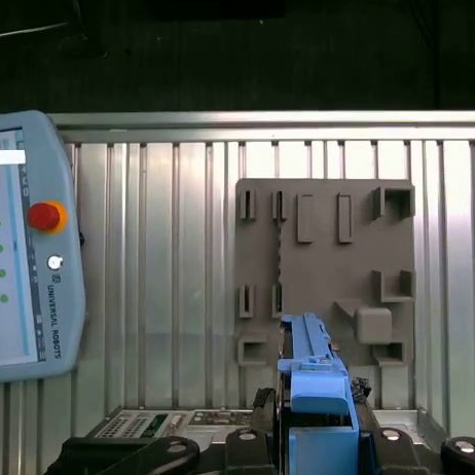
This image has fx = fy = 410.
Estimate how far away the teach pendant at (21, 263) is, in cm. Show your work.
Actual span ≈ 29.2 cm
Endpoints: (21, 112), (21, 378)
Span in pixels = 378 - 112 = 266 px
Distance = focal length × actual span / span in pixels = 410 × 29.2 / 266 = 45.0 cm
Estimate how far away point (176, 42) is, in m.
1.323
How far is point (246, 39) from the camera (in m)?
1.322
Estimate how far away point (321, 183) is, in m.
0.474
